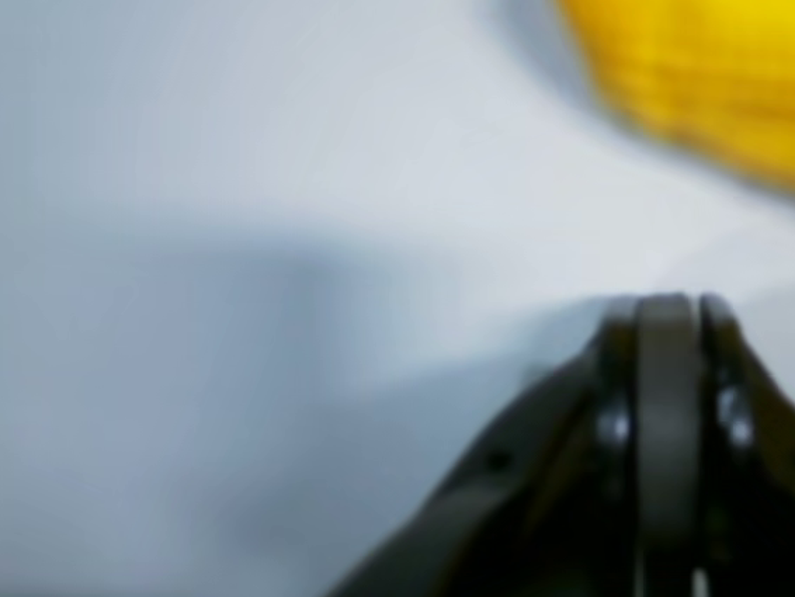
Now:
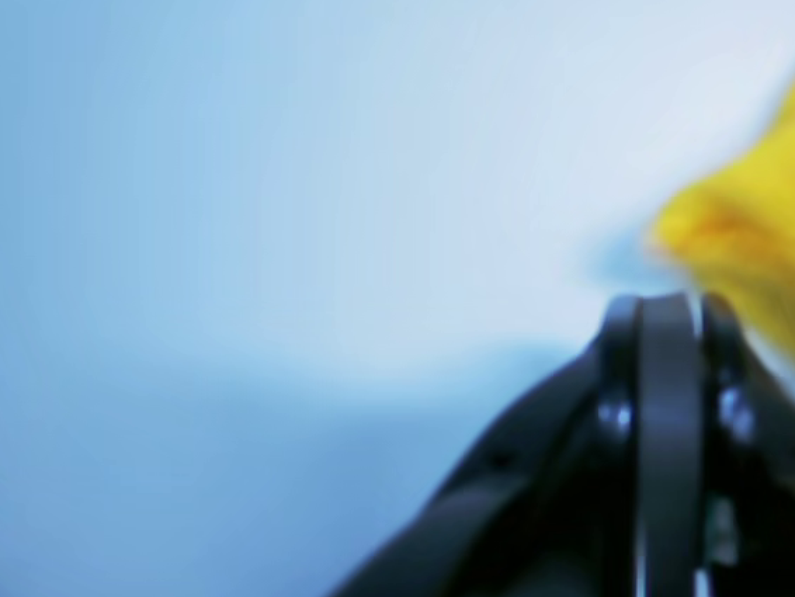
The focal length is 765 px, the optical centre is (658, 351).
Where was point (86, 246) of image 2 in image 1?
out of view
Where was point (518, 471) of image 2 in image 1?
on the gripper
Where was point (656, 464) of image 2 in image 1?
moved
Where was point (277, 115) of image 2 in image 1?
out of view
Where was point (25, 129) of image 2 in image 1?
out of view
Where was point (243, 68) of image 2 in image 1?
out of view
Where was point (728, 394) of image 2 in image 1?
on the gripper
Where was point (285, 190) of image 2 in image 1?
out of view
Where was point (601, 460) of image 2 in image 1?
on the gripper
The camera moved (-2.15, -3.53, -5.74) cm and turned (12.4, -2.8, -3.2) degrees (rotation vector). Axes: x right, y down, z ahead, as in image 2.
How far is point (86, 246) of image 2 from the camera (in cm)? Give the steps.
Same point in image 1: out of view, so can't triangulate
Depth ≈ 20.8 cm
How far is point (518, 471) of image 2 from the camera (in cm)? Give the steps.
Same point in image 1: it moves with the camera, so can't triangulate
Depth ≈ 8.2 cm
